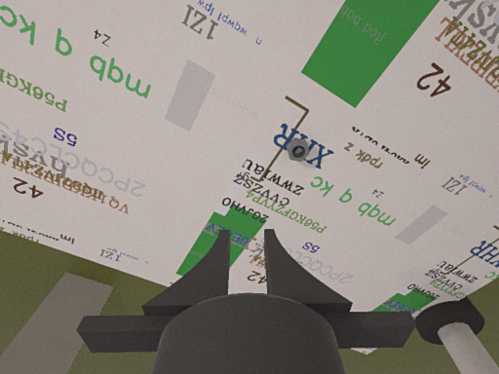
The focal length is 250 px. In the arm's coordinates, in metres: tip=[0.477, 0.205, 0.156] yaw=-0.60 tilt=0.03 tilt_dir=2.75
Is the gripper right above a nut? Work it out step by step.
Nut: pixel (301, 153)
Where the gripper would land: (249, 150)
Gap right in the image ≈ 0.051 m
Gap up in the image ≈ -0.002 m
Image right, in the arm's axes = (cos(yaw), sin(yaw)) = (cos(-0.60), sin(-0.60)) = (0.825, -0.565)
Image up, in the arm's axes = (-sin(yaw), cos(yaw)) = (0.565, 0.825)
Move = gap right * image right + gap up * image up = 0.051 * (0.825, -0.565) + (-0.002) * (0.565, 0.825) = (0.041, -0.030) m
Target = tip + move = (0.477, 0.205) + (0.041, -0.030) = (0.518, 0.175) m
Length of the move = sqrt(0.041^2 + (-0.030)^2) = 0.051 m
Lined up (within 0.02 m)? 0.051 >= 0.02, so no
